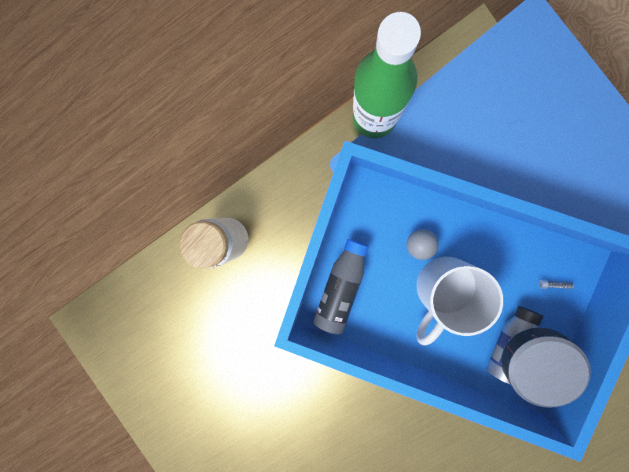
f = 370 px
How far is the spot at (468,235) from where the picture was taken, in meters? I'd say 0.490 m.
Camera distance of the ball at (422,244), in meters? It's roughly 0.458 m from the lens.
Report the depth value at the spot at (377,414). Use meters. Roughly 0.523 m from the viewpoint.
